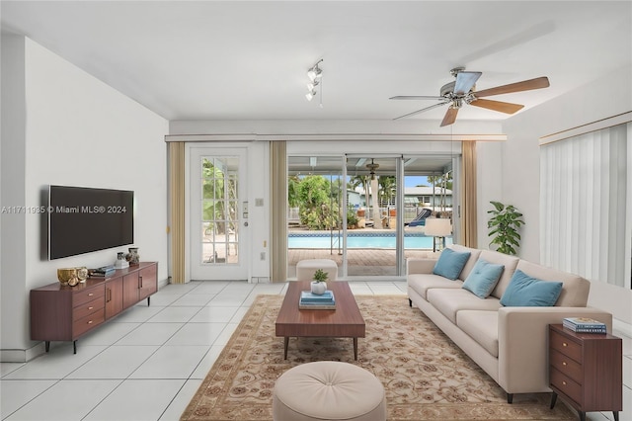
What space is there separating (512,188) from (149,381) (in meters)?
5.53

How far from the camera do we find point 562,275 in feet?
8.47

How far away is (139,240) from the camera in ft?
15.5

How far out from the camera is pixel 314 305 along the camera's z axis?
3100 mm

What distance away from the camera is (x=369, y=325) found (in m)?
3.69

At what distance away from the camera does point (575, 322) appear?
6.75 ft

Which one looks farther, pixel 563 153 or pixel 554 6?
pixel 563 153

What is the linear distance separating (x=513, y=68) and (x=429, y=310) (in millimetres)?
2729

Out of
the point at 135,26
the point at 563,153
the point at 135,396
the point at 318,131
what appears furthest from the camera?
the point at 318,131

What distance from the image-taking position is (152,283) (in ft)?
14.4

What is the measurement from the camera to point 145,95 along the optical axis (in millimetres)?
4422

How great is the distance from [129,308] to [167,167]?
8.32 feet

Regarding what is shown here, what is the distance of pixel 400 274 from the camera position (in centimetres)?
605

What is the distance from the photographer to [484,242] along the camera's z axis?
5.85m

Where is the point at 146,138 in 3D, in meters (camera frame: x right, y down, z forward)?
(-2.48, -1.05, 4.96)

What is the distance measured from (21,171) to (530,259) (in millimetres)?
6161

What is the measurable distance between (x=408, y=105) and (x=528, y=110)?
182cm

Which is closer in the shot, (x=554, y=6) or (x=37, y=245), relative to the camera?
(x=554, y=6)

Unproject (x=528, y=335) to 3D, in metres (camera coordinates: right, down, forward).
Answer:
(1.38, 0.81, 2.20)

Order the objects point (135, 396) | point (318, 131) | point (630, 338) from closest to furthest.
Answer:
point (135, 396) < point (630, 338) < point (318, 131)

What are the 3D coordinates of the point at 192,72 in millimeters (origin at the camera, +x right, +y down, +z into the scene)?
(-1345, -1494, 3672)

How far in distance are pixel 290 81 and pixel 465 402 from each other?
3.48 meters

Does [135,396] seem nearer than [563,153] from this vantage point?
Yes
